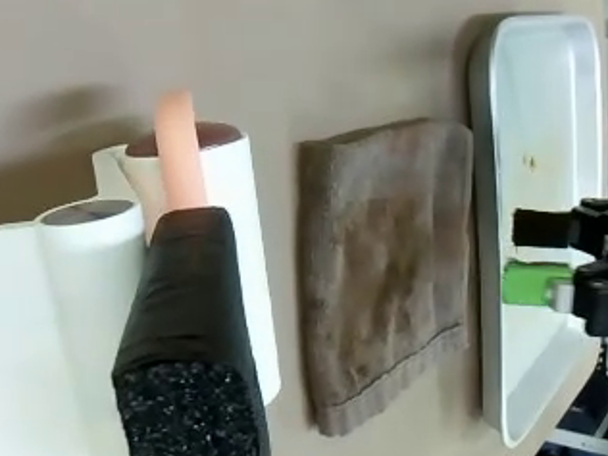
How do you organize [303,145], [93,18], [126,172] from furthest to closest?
[303,145] → [93,18] → [126,172]

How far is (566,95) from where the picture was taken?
67.9cm

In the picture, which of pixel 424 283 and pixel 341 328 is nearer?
pixel 341 328

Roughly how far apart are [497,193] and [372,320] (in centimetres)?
15.7

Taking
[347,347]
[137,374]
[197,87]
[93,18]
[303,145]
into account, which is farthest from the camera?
[347,347]

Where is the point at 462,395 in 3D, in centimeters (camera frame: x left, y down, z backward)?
(-13.0, 13.4, -54.6)

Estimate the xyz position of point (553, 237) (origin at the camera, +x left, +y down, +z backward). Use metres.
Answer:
(-0.164, 0.005, -0.440)

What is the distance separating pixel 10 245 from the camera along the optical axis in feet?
0.547

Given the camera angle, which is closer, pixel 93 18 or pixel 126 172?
pixel 126 172

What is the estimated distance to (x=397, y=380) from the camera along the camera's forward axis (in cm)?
41.8

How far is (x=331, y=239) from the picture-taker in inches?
14.02

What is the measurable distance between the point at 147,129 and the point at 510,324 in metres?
0.430

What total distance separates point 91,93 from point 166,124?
0.209 feet

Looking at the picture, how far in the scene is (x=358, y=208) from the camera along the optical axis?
375 mm

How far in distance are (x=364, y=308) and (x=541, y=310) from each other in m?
0.342

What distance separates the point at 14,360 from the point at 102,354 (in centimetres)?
3.5

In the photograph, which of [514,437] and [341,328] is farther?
[514,437]

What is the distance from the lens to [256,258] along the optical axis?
0.252 metres

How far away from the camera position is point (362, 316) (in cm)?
39.5

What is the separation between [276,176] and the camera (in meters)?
0.340

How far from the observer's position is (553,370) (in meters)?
0.684

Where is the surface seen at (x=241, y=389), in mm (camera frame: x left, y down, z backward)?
(9, 25, -105)

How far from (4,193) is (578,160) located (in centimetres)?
63.1
